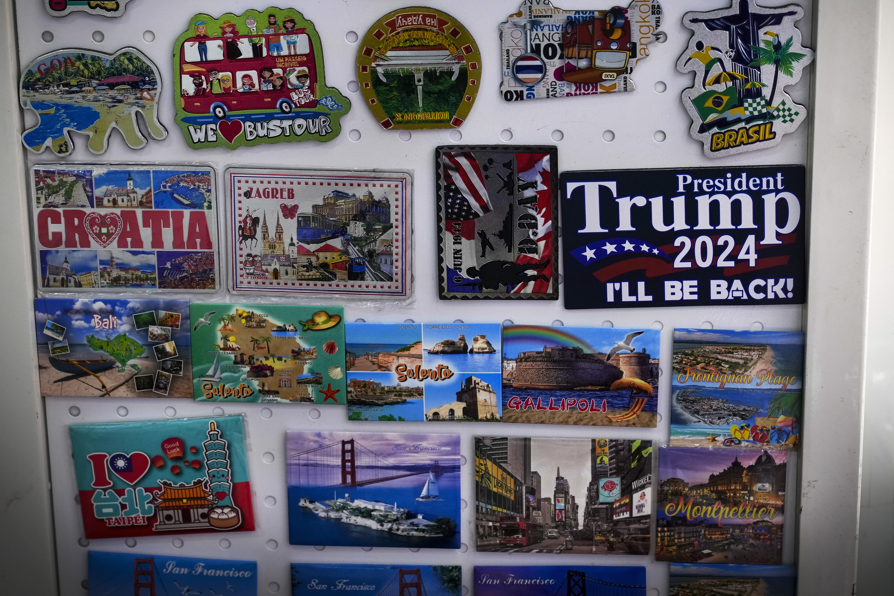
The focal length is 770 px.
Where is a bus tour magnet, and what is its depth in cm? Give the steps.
Pixel: (254, 81)
Edges: (173, 65), (349, 101)
Span in pixels = √((349 - 173)² + (101 - 65)²) = 180 px
Actual span ≈ 8.5 cm
Depth = focal length × actual span / span in pixels = 770 × 8.5 / 180 = 36.4 cm
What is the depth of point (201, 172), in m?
0.372
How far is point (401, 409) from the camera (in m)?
0.379
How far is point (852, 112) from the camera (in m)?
0.350
